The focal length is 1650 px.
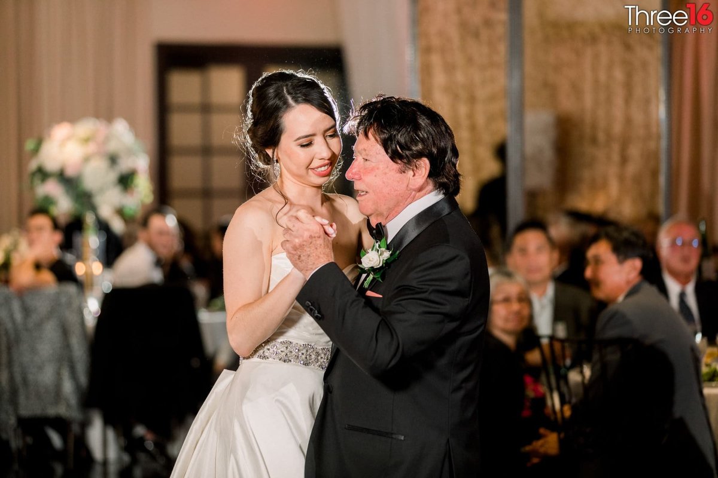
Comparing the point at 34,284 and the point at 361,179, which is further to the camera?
the point at 34,284

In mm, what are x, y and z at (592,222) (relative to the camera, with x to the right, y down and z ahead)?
(1795, -126, 12695)

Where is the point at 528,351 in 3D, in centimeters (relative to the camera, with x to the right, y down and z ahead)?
(82, 55, 805)

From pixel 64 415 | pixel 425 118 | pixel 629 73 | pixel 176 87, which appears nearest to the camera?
pixel 425 118

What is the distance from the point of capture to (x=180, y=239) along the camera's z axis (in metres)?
13.2

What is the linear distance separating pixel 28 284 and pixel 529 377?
339 centimetres

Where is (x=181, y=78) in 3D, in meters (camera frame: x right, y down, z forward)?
(-1.84, -1.67, 17.17)

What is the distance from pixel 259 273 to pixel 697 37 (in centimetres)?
1005

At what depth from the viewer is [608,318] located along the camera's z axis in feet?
21.6

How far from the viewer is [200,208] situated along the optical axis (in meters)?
17.5

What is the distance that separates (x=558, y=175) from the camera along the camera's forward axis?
13.2 m

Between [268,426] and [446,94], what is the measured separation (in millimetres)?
8706

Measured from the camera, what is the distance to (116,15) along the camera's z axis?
16.7 metres

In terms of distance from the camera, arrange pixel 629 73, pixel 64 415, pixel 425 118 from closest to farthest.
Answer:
pixel 425 118 < pixel 64 415 < pixel 629 73

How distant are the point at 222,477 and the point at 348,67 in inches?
459

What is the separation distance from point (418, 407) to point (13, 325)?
20.5 ft

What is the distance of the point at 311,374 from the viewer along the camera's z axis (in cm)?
414

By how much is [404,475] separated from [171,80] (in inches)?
553

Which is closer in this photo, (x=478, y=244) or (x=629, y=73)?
(x=478, y=244)

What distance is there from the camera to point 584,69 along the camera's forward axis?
13383 millimetres

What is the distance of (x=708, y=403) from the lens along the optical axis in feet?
22.0

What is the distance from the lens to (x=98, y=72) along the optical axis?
658 inches
